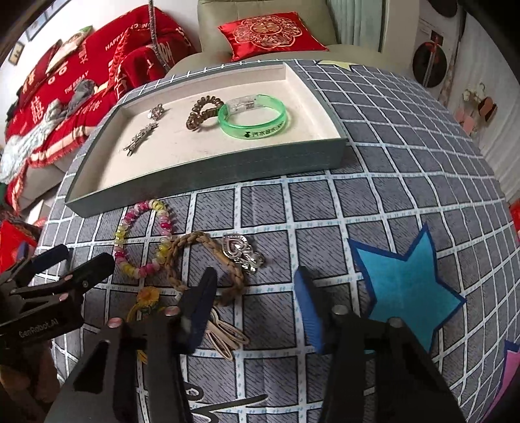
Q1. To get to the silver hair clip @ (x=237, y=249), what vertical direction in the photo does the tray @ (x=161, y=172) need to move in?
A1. Down

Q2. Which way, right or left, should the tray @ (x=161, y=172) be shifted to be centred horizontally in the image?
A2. Right

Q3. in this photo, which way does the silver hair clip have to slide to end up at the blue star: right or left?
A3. Right

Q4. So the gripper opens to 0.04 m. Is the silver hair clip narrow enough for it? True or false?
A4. True

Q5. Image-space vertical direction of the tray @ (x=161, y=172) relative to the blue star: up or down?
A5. Up

